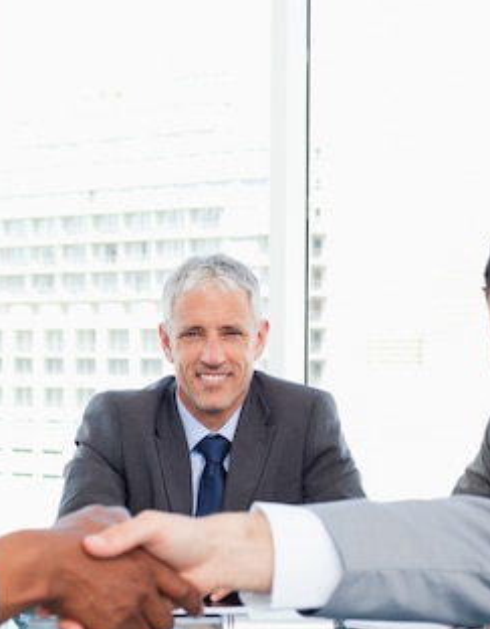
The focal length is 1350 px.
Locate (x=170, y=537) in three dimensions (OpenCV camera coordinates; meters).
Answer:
(-0.10, 0.31, 1.86)

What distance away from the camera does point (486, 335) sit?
14.8ft

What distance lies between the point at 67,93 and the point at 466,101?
1.64m

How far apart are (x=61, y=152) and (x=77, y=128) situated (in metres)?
0.12

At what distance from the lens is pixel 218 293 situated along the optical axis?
3412mm

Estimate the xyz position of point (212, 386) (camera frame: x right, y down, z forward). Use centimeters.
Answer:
(-8, 18, 334)

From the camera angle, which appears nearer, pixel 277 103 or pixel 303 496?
pixel 303 496

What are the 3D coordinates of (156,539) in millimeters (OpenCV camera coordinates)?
(-125, 318, 1888)

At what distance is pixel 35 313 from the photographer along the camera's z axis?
213 inches

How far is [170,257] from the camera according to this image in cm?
511

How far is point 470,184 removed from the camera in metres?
4.50

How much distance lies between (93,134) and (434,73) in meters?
1.41

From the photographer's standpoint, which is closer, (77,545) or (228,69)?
(77,545)

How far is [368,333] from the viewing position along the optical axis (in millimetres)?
4706

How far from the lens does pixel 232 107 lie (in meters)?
4.97

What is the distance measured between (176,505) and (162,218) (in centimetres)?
211

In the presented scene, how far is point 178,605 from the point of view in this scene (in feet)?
6.64

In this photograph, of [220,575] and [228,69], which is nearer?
[220,575]

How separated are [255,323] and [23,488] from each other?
2299 millimetres

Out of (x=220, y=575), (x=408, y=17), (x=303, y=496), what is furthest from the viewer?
(x=408, y=17)

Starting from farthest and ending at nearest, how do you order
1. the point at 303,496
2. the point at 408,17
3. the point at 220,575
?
the point at 408,17, the point at 303,496, the point at 220,575

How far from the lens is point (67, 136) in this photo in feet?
17.5

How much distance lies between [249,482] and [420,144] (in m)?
1.75
